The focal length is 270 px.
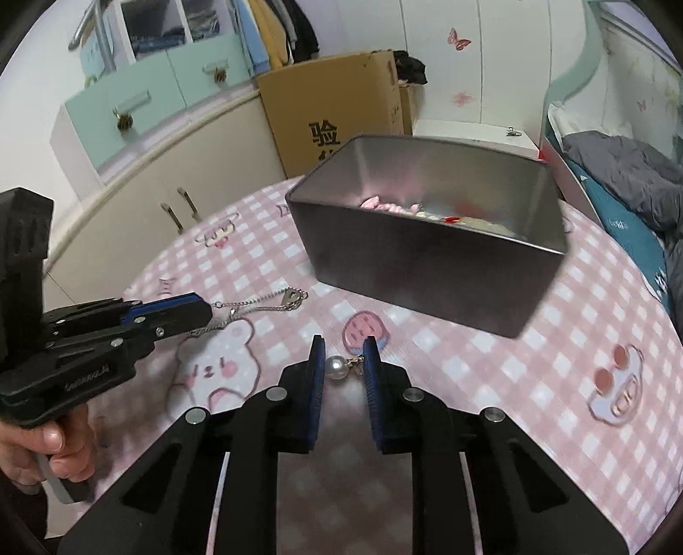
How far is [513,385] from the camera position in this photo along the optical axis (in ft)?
0.361

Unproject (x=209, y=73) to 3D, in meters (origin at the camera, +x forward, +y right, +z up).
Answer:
(0.638, -0.461, 0.710)

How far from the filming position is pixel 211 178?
70.4 centimetres

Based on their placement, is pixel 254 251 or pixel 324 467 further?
pixel 254 251

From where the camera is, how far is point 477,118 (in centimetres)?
113.0

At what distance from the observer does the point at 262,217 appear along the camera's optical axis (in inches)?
9.93

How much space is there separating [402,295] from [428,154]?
101 millimetres

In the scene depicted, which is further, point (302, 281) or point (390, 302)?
point (302, 281)

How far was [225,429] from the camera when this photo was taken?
0.217 feet

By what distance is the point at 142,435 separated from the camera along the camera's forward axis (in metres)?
0.121

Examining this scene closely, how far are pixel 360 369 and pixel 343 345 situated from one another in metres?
0.018

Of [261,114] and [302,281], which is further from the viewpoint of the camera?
[261,114]

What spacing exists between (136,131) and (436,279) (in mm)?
831

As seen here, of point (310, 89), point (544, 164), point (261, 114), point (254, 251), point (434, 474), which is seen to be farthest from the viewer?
point (261, 114)

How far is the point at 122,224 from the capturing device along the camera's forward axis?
463 millimetres

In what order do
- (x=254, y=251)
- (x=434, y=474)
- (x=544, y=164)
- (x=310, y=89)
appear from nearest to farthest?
1. (x=434, y=474)
2. (x=544, y=164)
3. (x=254, y=251)
4. (x=310, y=89)

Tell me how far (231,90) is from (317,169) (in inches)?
38.39

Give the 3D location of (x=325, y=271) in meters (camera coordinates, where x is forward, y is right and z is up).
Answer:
(0.169, -0.010, 0.004)

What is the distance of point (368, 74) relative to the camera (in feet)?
2.028

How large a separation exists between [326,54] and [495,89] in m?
0.898

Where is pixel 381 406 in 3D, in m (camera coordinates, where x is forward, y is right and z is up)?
(0.077, 0.013, -0.041)

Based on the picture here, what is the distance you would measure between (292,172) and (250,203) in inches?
31.98

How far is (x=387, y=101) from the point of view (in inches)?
27.88
